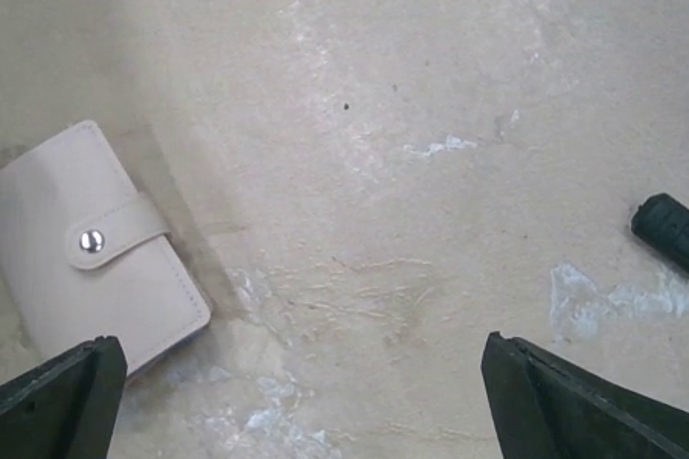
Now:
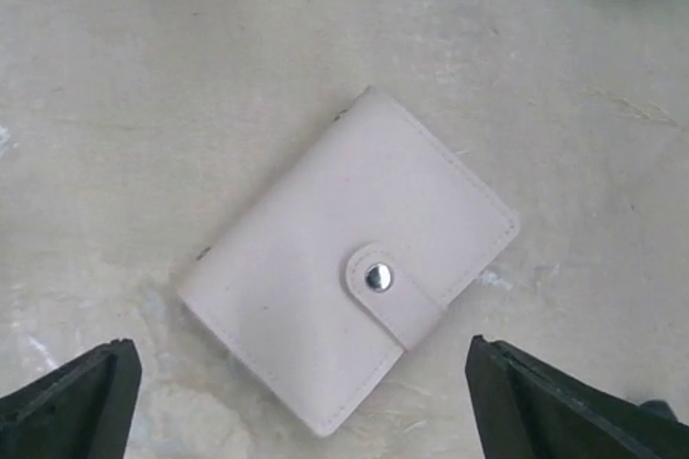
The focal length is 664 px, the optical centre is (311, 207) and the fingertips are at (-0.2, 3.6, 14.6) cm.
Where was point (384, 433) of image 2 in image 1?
[398, 309]
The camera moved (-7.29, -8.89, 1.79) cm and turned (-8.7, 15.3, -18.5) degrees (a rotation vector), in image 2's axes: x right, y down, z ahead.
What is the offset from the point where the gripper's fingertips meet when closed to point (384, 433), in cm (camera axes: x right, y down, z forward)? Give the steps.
In image 1: (398, 309)
Lens distortion: small
Without the rotation = (398, 309) rotated by (8.7, -15.3, 18.5) degrees = (202, 202)
Parallax in y = 202 - 433 = -231 px
Pixels from centre = 202 - 207 = -5 px
Depth = (focal length * move down - pixels from centre * move ahead) / parallax = (664 * (-8.89) - (-5) * 1.79) / (-231) = (-5902.96 - (-8.95)) / (-231) = -5894.01 / (-231) = 25.5 cm
Right of the camera = (x - centre x) * depth / focal length = (384 - 311) * 25.5 / 664 = 2.8 cm
Down from the camera = (y - centre y) * depth / focal length = (433 - 207) * 25.5 / 664 = 8.7 cm
From the fingertips = (right, down, depth) - fingertips = (2.8, 8.7, 25.5) - (-0.2, 3.6, 14.6) = (3.0, 5.1, 10.9) cm
Between the fingers? no
